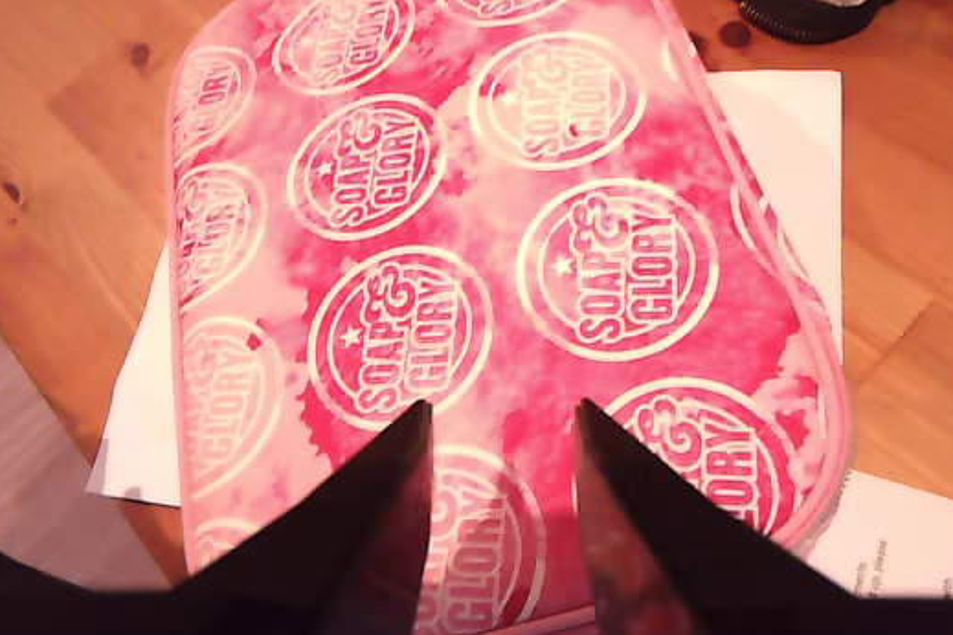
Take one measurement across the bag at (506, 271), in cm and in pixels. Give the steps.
True span ≈ 18.0 cm
Edge pixels: (177, 400), (753, 175)
Span in pixels = sqrt((753 - 177)^2 + (400 - 175)^2) = 618 px
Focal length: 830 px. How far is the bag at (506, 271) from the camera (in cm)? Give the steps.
Distance = focal length * true span / span in pixels = 830 * 18.0 / 618 = 24.2 cm
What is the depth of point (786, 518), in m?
0.191
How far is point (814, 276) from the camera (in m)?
0.319
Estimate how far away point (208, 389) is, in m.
0.245
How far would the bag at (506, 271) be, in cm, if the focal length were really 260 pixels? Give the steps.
Distance = focal length * true span / span in pixels = 260 * 18.0 / 618 = 7.6 cm
